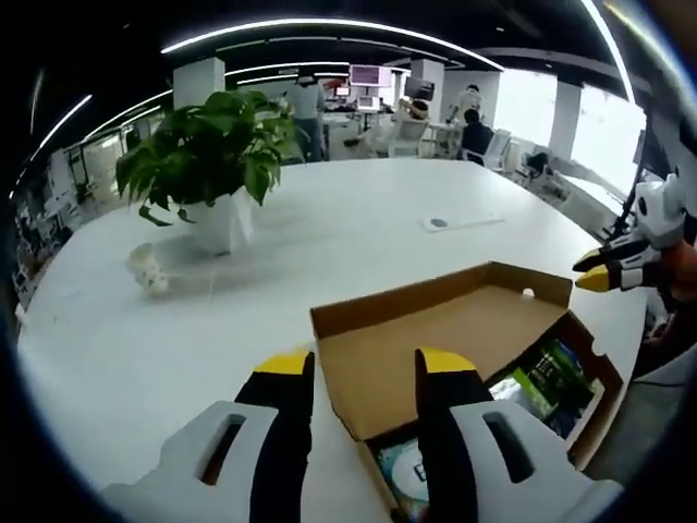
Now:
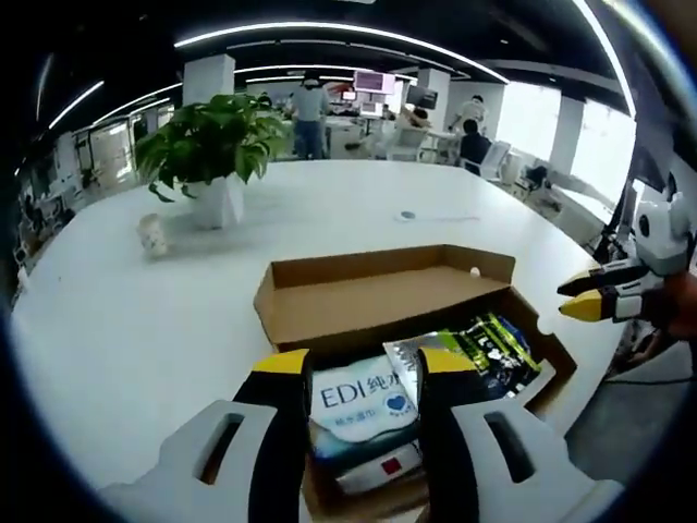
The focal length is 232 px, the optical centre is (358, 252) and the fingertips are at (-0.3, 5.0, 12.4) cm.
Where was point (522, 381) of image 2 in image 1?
[582, 406]
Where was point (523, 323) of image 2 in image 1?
[578, 346]
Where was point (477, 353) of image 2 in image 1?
[546, 387]
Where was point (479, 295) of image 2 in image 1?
[547, 328]
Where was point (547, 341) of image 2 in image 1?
[599, 361]
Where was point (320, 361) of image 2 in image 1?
[393, 435]
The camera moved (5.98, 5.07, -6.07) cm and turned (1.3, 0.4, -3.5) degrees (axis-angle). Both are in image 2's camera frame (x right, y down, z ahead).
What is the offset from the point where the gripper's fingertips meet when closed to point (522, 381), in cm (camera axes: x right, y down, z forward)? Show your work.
In image 1: (582, 406)
Lens distortion: too large to triangulate
Estimated depth ≈ 17.0 cm
Right of the camera ≈ 17.4 cm
Down from the camera ≈ 13.7 cm
From the fingertips = (right, down, depth) − fingertips = (17.4, 13.7, 17.0) − (-0.3, 5.0, 12.4) = (17.7, 8.7, 4.6) cm
Between the fingers? no
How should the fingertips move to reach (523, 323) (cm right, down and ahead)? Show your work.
In image 1: (578, 346)
Lens distortion: too large to triangulate
Estimated depth ≈ 23.3 cm
Right of the camera ≈ 21.3 cm
Down from the camera ≈ 9.0 cm
From the fingertips = (right, down, depth) − fingertips = (21.3, 9.0, 23.3) − (-0.3, 5.0, 12.4) = (21.6, 4.0, 10.9) cm
Between the fingers? no
